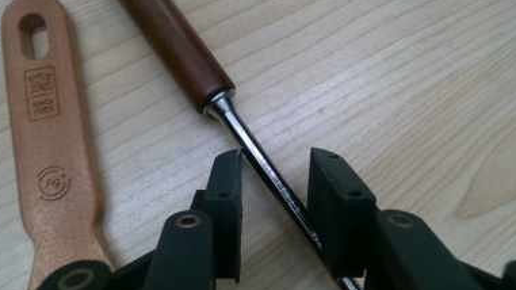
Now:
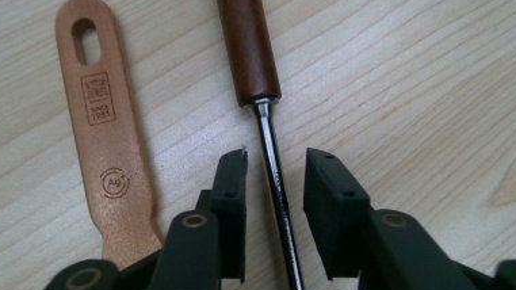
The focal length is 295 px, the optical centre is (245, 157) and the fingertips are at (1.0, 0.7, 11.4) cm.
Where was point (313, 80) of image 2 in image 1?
[271, 84]
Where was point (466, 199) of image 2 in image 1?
[432, 210]
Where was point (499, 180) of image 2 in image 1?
[464, 191]
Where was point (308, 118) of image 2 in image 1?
[266, 121]
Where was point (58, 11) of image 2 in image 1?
[7, 5]
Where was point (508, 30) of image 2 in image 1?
[462, 45]
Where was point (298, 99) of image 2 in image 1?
[255, 103]
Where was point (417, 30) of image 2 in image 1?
[375, 41]
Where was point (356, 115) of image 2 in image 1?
[316, 120]
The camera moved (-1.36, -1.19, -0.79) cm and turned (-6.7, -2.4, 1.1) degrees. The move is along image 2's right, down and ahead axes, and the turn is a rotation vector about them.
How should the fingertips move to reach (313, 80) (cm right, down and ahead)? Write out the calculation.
Match in image 1: (271, 84)
Lens distortion: small
Without the rotation = (271, 84) rotated by (6.7, 2.4, -1.1) degrees = (283, 45)
Shift in y = 45 - 80 = -35 px
Pixels from centre = 45 - 157 = -112 px
Depth = (focal length × move down - pixels from centre × move ahead) / shift = (295 × (-1.19) - (-112) × (-0.79)) / (-35) = (-351.05 - 88.48) / (-35) = -439.53 / (-35) = 12.6 cm
Right of the camera = (x - centre x) × depth / focal length = (313 - 245) × 12.6 / 295 = 2.9 cm
Down from the camera = (y - centre y) × depth / focal length = (80 - 157) × 12.6 / 295 = -3.3 cm
Offset = (right, down, depth) - fingertips = (2.9, -3.3, 12.6) - (1.0, 0.7, 11.4) = (1.9, -4.0, 1.2) cm
If I closed now, would that point be between the fingertips? no
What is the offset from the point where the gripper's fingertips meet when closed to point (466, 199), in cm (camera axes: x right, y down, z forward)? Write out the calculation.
Match in image 1: (432, 210)
Lens distortion: small
Without the rotation = (432, 210) rotated by (6.7, 2.4, -1.1) degrees = (448, 172)
Shift in y = 172 - 199 = -27 px
Pixels from centre = 172 - 157 = 15 px
Depth = (focal length × move down - pixels from centre × move ahead) / shift = (295 × (-1.19) - 15 × (-0.79)) / (-27) = (-351.05 - (-11.85)) / (-27) = -339.2 / (-27) = 12.6 cm
Right of the camera ≈ 9.6 cm
Down from the camera ≈ 1.8 cm
Offset = (right, down, depth) - fingertips = (9.6, 1.8, 12.6) - (1.0, 0.7, 11.4) = (8.6, 1.1, 1.2) cm
If I closed now, would that point be between the fingertips? no
